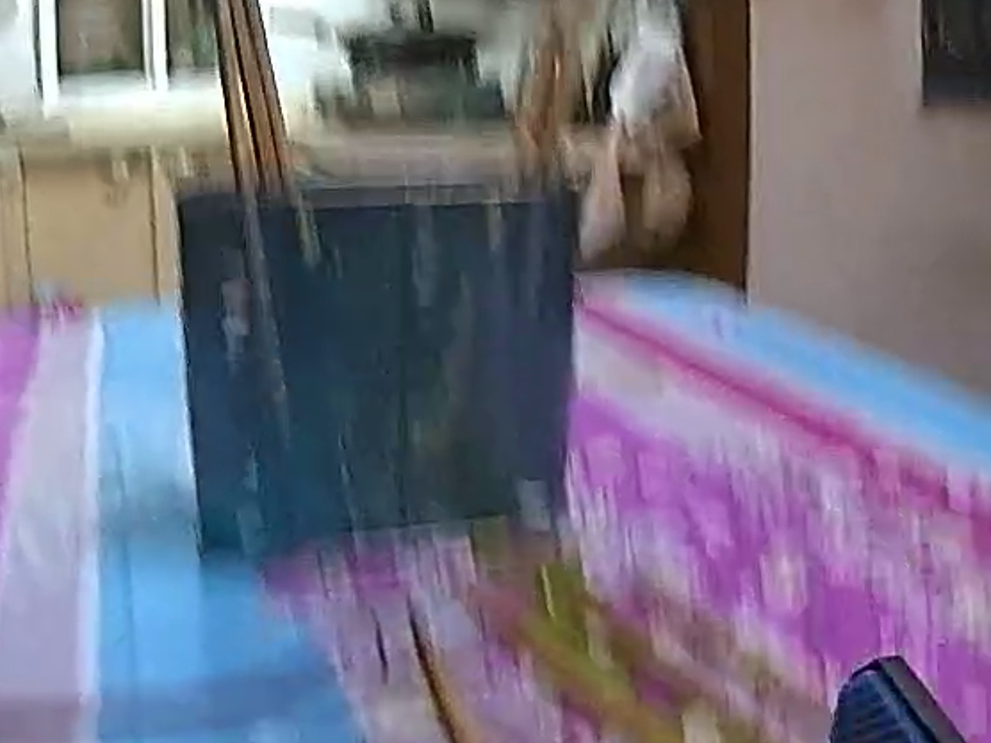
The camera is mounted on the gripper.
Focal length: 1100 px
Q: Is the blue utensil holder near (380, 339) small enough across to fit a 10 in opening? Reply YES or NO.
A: YES
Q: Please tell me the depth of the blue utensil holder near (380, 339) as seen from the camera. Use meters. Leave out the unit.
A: 0.382
